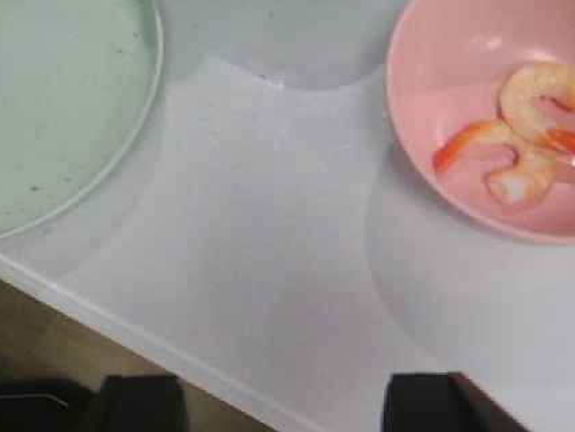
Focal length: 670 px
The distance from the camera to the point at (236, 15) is three hundred fifty millimetres.
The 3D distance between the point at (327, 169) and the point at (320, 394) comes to one hundred six millimetres.
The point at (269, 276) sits three hundred nine millimetres from the camera.
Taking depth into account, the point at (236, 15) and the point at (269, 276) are one hundred thirty-nine millimetres apart.
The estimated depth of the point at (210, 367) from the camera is two hundred ninety-seven millimetres.
